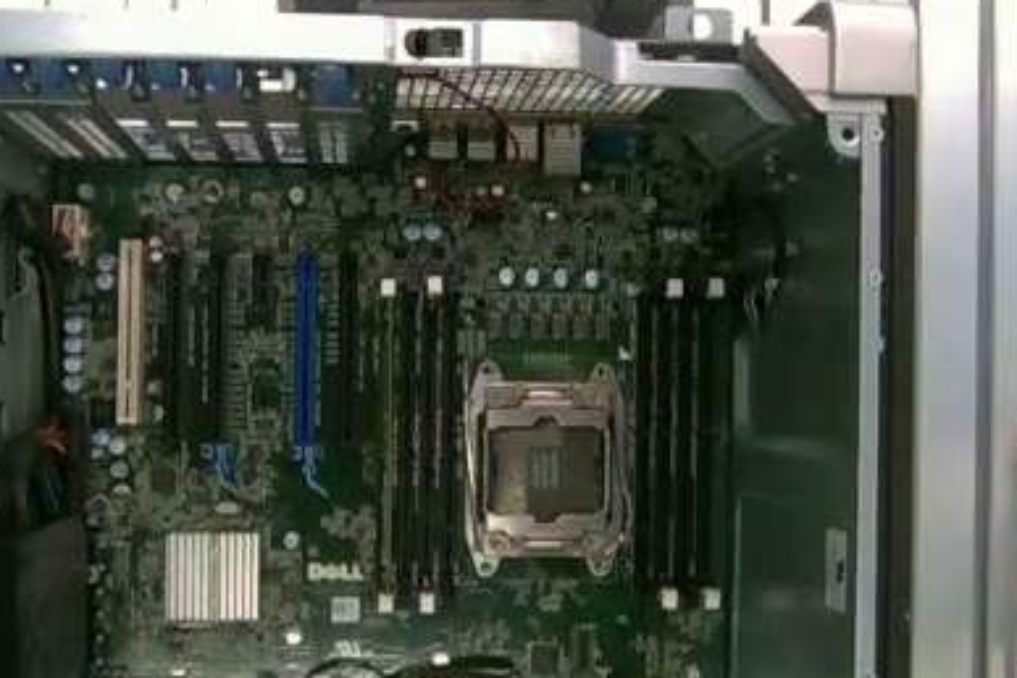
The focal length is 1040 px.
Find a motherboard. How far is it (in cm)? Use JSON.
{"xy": [384, 390], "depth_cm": 49.8}
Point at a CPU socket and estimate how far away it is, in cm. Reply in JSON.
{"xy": [542, 440], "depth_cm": 50.0}
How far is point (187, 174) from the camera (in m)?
0.497
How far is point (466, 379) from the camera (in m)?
0.501
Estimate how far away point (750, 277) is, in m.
0.487
